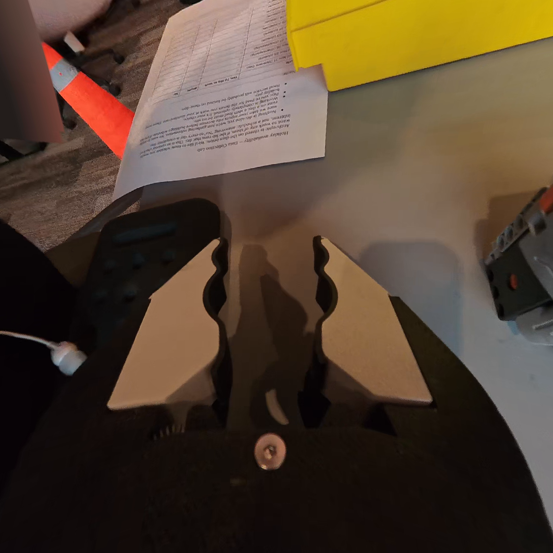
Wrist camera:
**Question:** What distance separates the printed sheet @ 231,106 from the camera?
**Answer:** approximately 23.2 centimetres

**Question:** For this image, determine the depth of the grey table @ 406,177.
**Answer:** approximately 15.8 centimetres

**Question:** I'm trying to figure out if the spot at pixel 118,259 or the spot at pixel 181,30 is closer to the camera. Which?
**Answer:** the spot at pixel 118,259

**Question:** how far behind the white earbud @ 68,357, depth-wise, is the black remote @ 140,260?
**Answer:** approximately 2.8 centimetres

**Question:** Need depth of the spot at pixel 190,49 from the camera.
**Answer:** approximately 28.9 centimetres

